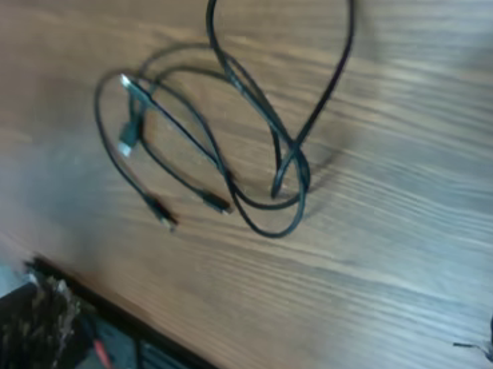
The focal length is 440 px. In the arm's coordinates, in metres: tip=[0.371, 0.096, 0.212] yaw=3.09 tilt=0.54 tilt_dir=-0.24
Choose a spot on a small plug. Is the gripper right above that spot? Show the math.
Small plug: pixel (213, 201)
Spot straight below the gripper: (461, 106)
Gap right in the picture ~ -0.207 m
Gap up in the picture ~ -0.119 m
Picture right, in the arm's axes = (cos(yaw), sin(yaw)) = (cos(3.09), sin(3.09)) = (-0.999, 0.052)
Picture up, in the arm's axes = (-sin(yaw), cos(yaw)) = (-0.052, -0.999)
Move = gap right * picture right + gap up * picture up = -0.207 * (-0.999, 0.052) + (-0.119) * (-0.052, -0.999) = (0.213, 0.108) m
New position = tip + move = (0.371, 0.096) + (0.213, 0.108) = (0.584, 0.204) m
Distance to move = sqrt(0.213**2 + 0.108**2) = 0.239 m
Lined up (within 0.02 m)? 0.239 >= 0.02, so no
